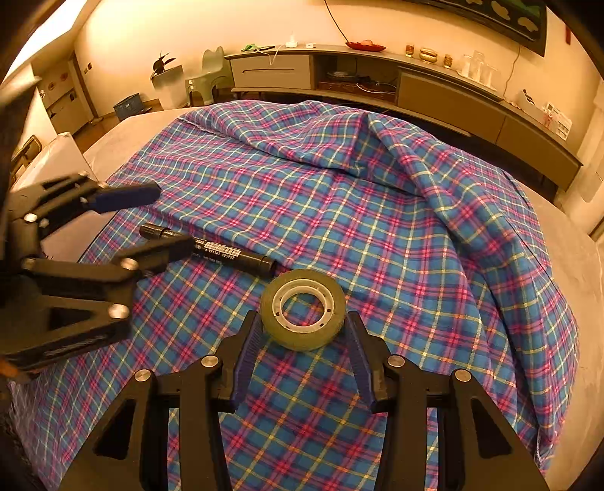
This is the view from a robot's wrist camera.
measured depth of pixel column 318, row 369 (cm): 11.3
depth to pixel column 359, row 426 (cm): 9.2
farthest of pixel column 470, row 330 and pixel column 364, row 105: pixel column 364, row 105
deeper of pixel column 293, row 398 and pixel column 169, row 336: pixel column 169, row 336
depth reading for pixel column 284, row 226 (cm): 17.4
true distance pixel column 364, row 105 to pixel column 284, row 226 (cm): 135.7
